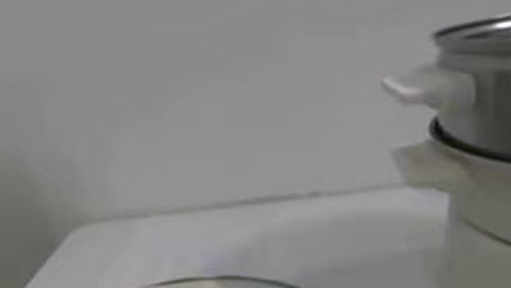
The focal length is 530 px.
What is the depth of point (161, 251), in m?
0.640
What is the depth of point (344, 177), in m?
0.736
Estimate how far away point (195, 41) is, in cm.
69.7
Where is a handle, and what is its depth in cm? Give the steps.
Location: (437, 87)
Endpoints: (383, 88), (474, 88)
Apparent size = 474 − 383 = 91 px
Actual size ≈ 5.8 cm
Depth = focal length × actual size ÷ apparent size = 530 × 5.8 ÷ 91 = 33.8 cm
